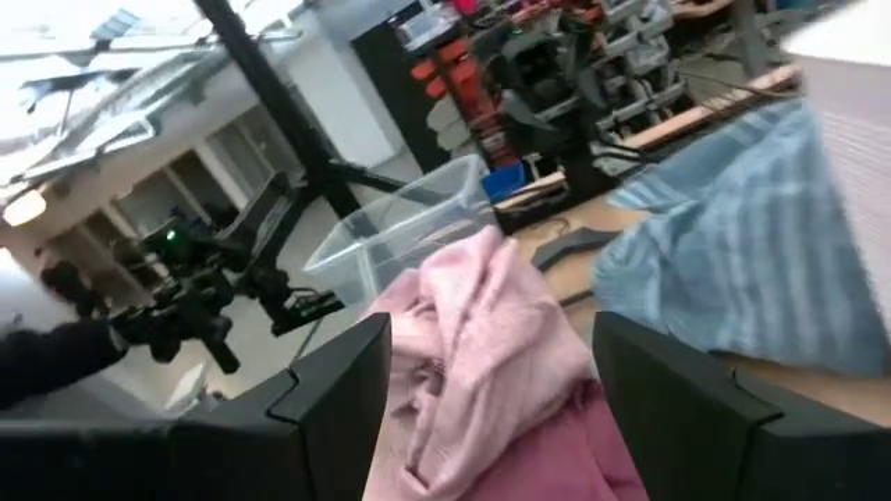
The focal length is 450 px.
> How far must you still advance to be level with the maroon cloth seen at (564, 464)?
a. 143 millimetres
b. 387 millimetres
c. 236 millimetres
a.
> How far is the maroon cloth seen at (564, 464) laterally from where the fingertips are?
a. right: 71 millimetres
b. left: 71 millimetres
a.
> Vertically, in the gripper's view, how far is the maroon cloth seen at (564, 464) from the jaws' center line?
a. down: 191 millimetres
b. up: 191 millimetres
a.
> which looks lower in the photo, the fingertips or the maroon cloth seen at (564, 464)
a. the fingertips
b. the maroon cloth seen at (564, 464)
b.
